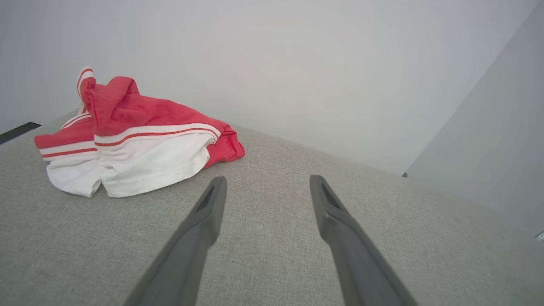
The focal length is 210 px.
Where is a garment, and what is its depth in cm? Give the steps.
Pixel: (140, 144)
Edge pixels: (115, 197), (161, 99)
Size in pixels = √((161 - 115)² + (197 - 99)²) = 108 px
True size ≈ 13.4 cm
Depth = focal length · true size / size in pixels = 210 · 13.4 / 108 = 26.1 cm
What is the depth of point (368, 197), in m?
0.339
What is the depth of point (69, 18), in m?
0.554
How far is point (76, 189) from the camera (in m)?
0.209
